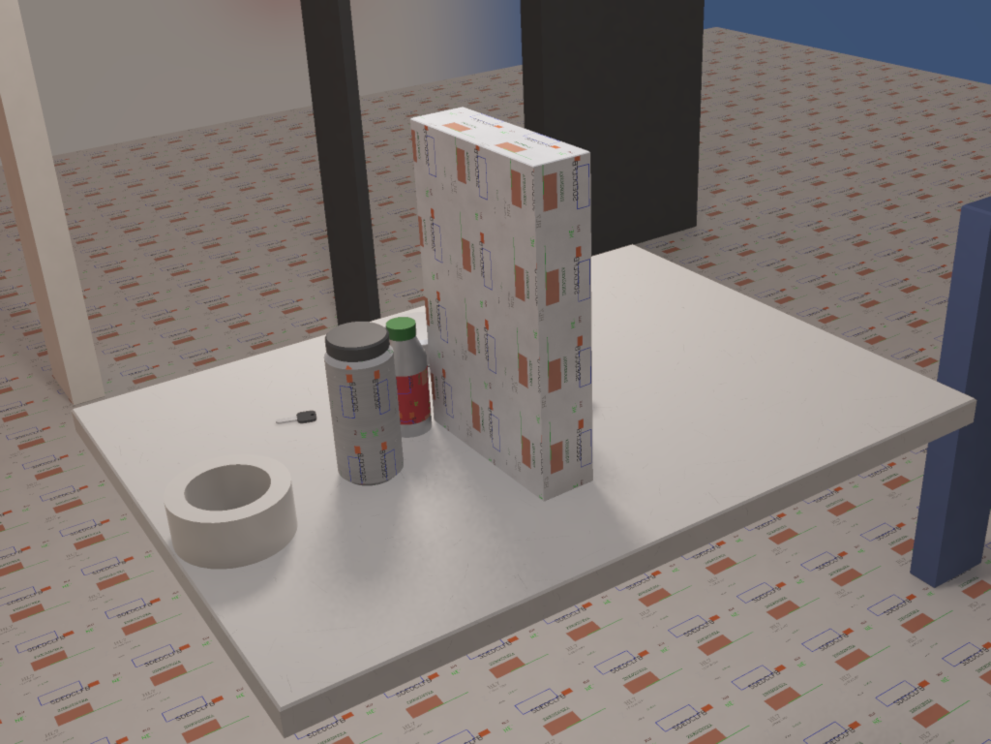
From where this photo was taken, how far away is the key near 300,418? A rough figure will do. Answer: about 125 cm
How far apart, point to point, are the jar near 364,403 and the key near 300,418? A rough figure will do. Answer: about 19 cm
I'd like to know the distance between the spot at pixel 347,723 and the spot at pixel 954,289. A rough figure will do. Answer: about 129 cm
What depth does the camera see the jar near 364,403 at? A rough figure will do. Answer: about 108 cm
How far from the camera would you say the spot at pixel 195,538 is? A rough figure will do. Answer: about 101 cm
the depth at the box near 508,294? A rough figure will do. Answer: about 104 cm
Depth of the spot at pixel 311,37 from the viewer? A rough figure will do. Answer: about 301 cm
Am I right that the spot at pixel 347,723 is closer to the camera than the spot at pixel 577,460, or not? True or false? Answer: false
